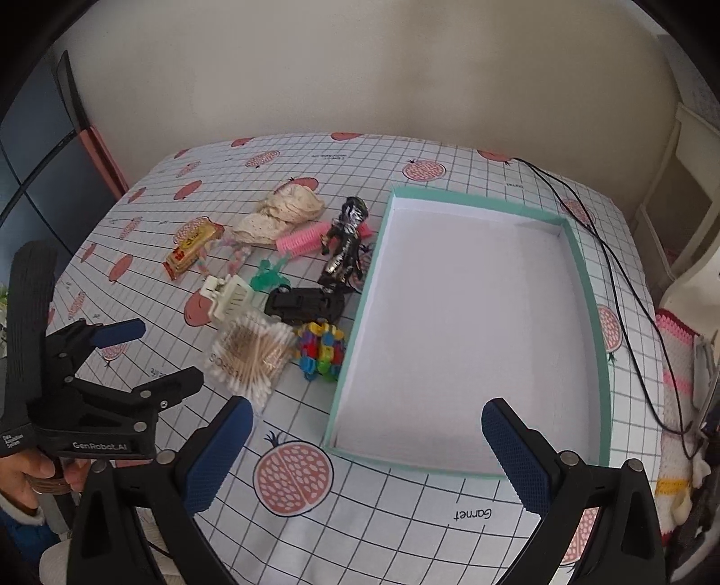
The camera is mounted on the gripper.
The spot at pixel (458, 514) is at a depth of 16.5cm.
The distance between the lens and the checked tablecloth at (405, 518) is 16.8cm.
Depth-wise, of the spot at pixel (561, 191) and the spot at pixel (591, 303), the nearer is the spot at pixel (591, 303).
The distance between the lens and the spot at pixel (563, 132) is 33.9cm.
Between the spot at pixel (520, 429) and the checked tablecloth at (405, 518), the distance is 14.6cm.
